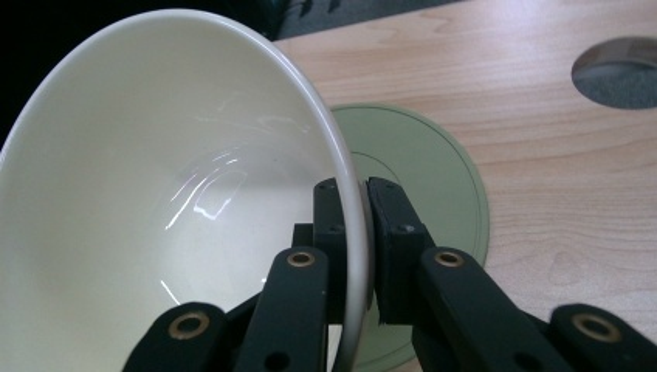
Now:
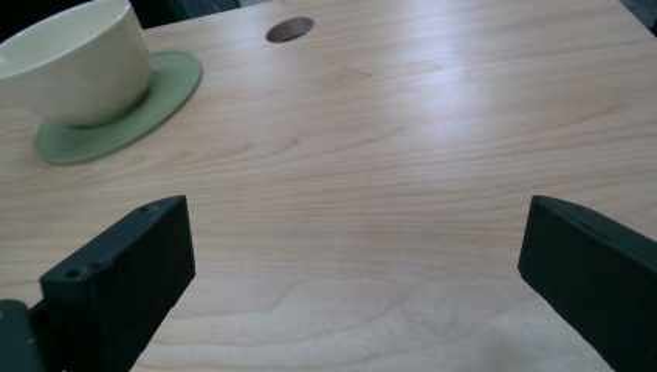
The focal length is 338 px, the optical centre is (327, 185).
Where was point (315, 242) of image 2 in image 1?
out of view
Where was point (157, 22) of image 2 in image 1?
out of view
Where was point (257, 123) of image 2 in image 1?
out of view
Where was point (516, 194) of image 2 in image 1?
out of view
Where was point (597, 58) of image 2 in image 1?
out of view
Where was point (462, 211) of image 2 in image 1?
out of view
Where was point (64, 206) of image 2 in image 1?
out of view
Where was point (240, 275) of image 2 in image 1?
out of view
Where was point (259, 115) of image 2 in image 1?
out of view
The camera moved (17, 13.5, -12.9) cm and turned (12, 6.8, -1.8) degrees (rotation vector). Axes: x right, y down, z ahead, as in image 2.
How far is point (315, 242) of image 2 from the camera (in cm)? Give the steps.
In image 1: out of view, so can't triangulate
Depth ≈ 16.3 cm
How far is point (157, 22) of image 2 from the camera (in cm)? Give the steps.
In image 1: out of view, so can't triangulate
Depth ≈ 124.8 cm
